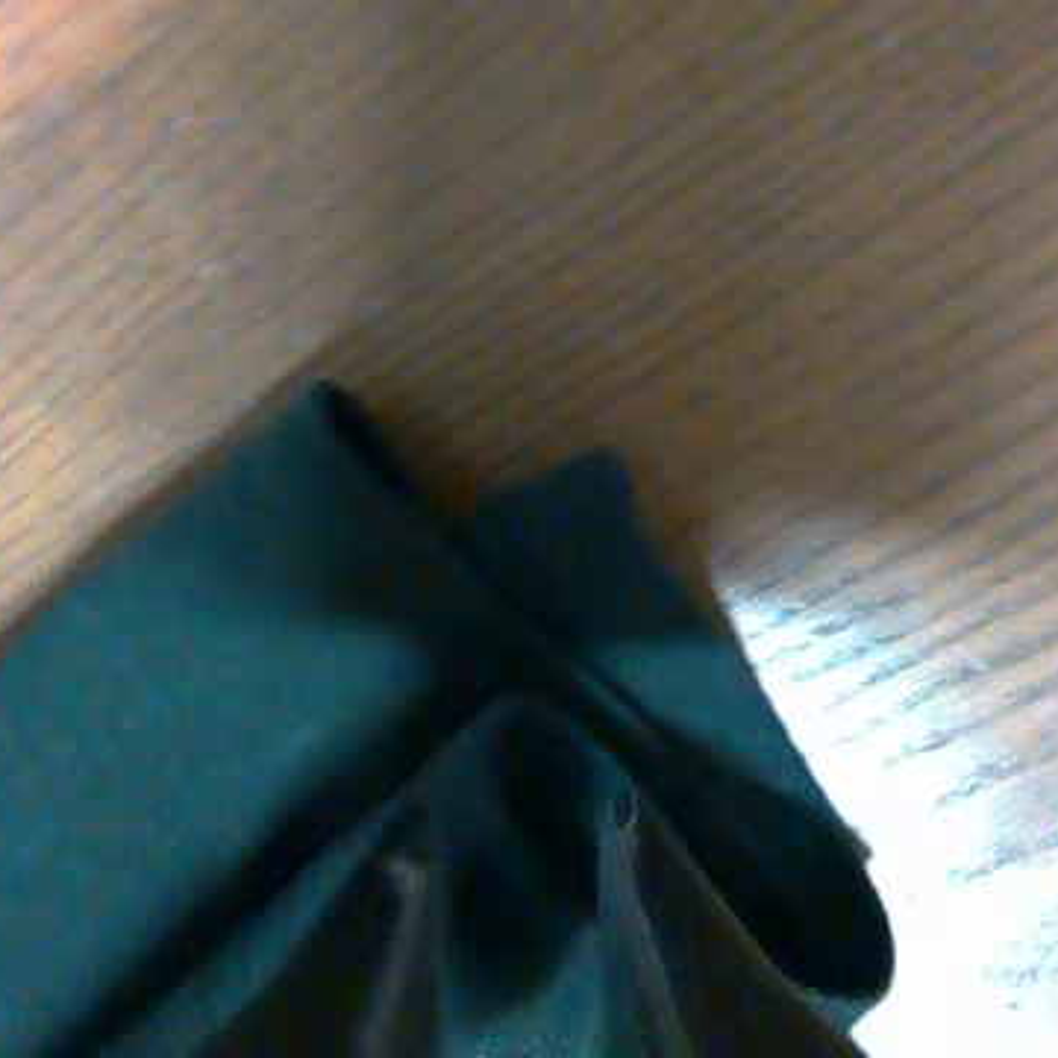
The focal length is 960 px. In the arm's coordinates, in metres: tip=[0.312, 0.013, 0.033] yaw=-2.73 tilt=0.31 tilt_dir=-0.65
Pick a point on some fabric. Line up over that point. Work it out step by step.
Fabric: at (357, 794)
Where the gripper would land: (561, 721)
Offset right in the picture ~ -0.032 m
Offset up in the picture ~ -0.016 m
Picture right, in the arm's axes = (cos(yaw), sin(yaw)) = (cos(-2.73), sin(-2.73)) = (-0.916, -0.400)
Picture up, in the arm's axes = (-sin(yaw), cos(yaw)) = (0.400, -0.916)
Move = offset right * picture right + offset up * picture up = -0.032 * (-0.916, -0.400) + (-0.016) * (0.400, -0.916) = (0.023, 0.027) m
Goal = tip + move = (0.312, 0.013) + (0.023, 0.027) = (0.335, 0.040) m
Length of the move = sqrt(0.023**2 + 0.027**2) = 0.035 m
Lined up to begin with (within 0.02 m)? 0.035 >= 0.02, so no
